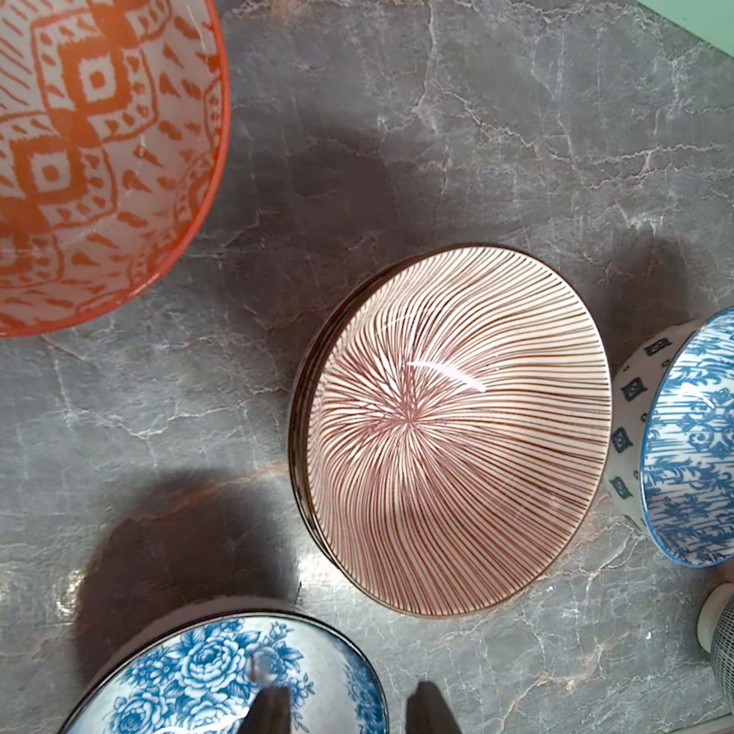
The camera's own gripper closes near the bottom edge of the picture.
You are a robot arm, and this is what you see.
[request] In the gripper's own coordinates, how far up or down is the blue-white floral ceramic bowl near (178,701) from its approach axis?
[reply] 10.0 cm down
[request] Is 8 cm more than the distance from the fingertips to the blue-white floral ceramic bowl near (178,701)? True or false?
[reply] false
